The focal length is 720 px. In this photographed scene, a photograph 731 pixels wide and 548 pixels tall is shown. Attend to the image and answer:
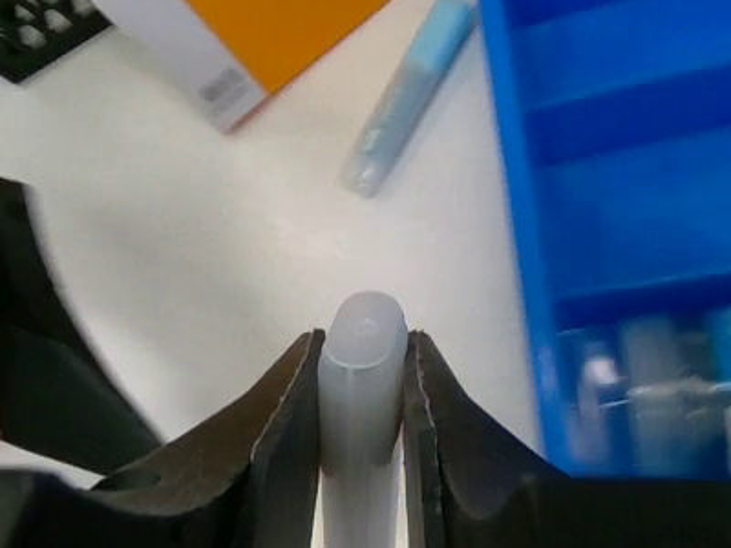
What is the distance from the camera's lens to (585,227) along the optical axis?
334mm

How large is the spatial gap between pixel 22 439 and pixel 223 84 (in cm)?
22.6

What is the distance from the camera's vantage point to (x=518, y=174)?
0.269m

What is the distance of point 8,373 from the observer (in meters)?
0.262

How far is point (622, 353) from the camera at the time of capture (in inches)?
10.36

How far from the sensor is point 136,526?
4.4cm

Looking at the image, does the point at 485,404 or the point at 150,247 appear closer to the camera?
the point at 485,404

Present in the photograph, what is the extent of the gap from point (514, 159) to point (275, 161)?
18.5 cm

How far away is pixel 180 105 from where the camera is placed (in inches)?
18.14

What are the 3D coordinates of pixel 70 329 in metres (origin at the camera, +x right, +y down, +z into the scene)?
(-0.105, 0.020, 0.258)

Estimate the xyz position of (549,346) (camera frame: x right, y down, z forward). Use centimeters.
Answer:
(6.4, 2.5, 24.7)

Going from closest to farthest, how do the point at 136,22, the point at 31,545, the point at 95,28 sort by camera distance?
the point at 31,545
the point at 136,22
the point at 95,28

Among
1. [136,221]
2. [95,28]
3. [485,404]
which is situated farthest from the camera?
[95,28]

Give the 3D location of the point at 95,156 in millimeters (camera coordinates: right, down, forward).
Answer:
(-177, -78, 476)

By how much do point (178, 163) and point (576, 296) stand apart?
27.5 cm

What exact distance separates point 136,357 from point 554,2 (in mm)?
300

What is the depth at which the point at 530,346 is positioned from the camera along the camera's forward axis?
0.819 ft

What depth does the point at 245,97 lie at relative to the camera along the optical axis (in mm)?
423

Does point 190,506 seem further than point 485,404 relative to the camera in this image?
No

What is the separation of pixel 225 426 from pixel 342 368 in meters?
0.034

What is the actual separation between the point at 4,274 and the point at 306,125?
0.696 ft

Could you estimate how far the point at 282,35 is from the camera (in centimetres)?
40.9

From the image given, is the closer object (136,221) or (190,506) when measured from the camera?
(190,506)
